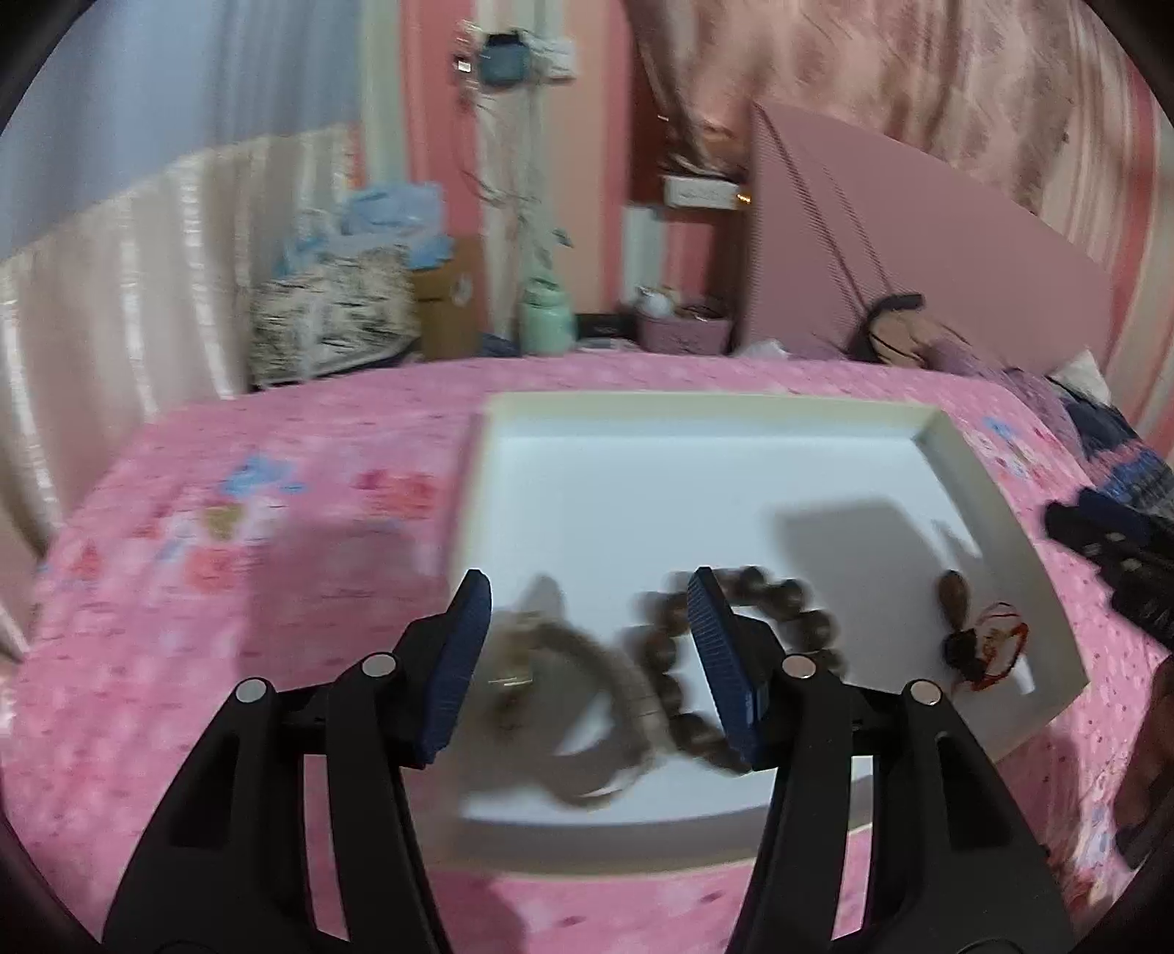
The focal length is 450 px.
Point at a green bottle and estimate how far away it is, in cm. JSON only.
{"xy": [547, 318], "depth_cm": 89.2}
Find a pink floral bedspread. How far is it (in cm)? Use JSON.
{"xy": [219, 551], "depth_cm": 19.9}
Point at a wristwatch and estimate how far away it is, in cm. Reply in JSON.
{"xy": [587, 660], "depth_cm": 16.6}
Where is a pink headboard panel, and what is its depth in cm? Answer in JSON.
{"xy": [916, 249], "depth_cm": 75.1}
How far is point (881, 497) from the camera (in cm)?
24.6
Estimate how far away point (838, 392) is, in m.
0.32
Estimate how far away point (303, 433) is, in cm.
27.4
